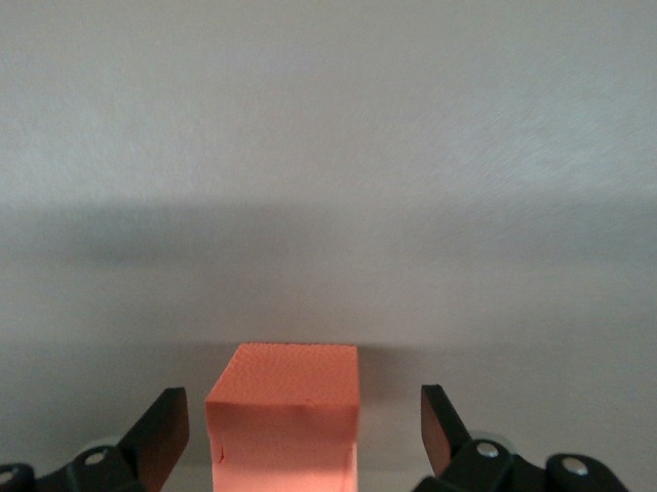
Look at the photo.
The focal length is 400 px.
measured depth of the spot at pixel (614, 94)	171mm.
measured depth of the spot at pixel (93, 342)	188mm.
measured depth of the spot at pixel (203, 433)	192mm.
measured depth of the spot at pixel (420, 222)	180mm.
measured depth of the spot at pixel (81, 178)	176mm.
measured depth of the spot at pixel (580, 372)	189mm.
